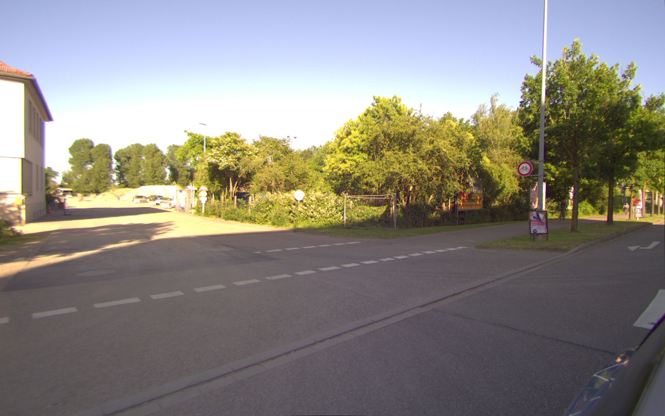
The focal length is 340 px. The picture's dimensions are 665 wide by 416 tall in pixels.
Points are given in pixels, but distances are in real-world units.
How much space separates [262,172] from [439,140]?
489 inches

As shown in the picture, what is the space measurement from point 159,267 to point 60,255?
3644mm

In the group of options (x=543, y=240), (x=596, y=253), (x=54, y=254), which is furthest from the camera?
(x=543, y=240)

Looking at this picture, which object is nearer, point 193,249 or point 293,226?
point 193,249

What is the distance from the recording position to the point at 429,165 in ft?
65.0

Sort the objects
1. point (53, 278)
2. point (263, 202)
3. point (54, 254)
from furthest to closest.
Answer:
point (263, 202), point (54, 254), point (53, 278)

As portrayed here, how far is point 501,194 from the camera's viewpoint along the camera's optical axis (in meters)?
28.2

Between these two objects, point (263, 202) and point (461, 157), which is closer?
point (461, 157)

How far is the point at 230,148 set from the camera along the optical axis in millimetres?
26120

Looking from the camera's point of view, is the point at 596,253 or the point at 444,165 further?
the point at 444,165

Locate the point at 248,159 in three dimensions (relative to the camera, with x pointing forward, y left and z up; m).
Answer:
(25.29, 5.85, 3.17)

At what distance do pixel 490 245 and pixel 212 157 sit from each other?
2019 centimetres

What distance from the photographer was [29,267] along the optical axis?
748 cm

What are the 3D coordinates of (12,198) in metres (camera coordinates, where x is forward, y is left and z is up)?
(19.74, 18.11, 0.33)

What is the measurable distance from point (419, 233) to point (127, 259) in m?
11.7

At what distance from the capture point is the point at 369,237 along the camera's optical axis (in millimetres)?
14215

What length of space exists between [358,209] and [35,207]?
2289 cm

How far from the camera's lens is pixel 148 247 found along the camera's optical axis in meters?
10.5

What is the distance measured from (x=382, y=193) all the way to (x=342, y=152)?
13.1 ft

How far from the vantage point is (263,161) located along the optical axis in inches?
1182

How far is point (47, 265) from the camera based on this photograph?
7.66 m

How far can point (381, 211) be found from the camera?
71.8ft

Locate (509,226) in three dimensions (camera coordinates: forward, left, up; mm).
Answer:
(19532, -10315, -1218)
